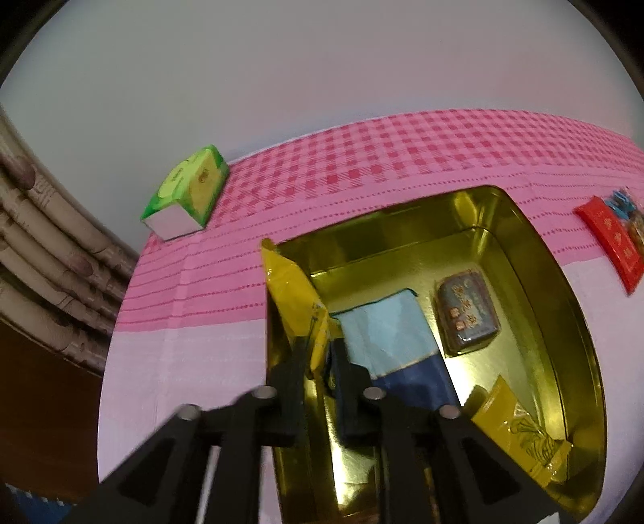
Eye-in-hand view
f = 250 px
* **camera range to the spot at pixel <500, 221> (inches):** 5.5
* **the spot at pixel <312, 77> depth (inches):** 10.5
* **far object the spot at pixel <322, 410> vs the spot at pixel <474, 173>:** spot at pixel <474, 173>
* **further back: the spot at pixel <460, 248> or the spot at pixel <139, 276>:** spot at pixel <139, 276>
